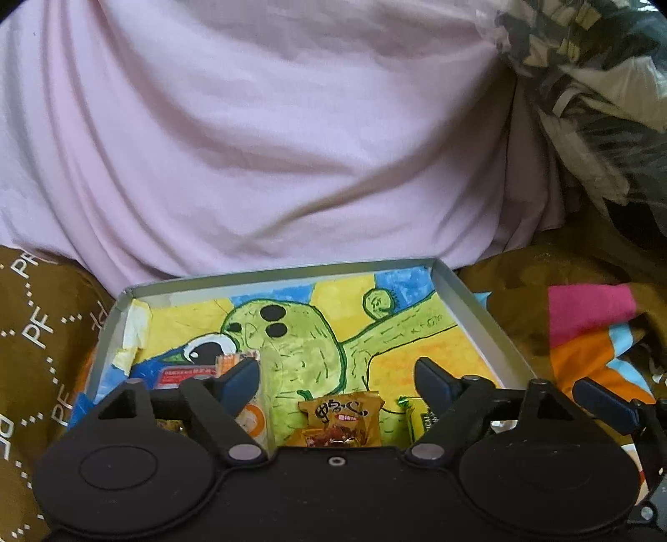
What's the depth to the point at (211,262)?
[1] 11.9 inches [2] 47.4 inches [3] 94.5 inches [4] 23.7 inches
[1] 11.9 inches
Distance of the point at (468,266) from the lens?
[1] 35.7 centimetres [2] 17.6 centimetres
[1] 35.7 centimetres
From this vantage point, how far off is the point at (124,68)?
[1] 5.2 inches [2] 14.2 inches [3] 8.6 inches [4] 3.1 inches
[3] 8.6 inches
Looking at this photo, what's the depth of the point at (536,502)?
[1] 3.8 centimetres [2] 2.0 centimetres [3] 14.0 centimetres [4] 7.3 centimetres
[1] 3.8 centimetres
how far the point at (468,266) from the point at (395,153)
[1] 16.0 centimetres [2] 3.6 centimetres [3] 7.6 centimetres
[1] 16.0 centimetres
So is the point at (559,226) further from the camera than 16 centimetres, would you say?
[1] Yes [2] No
[1] Yes
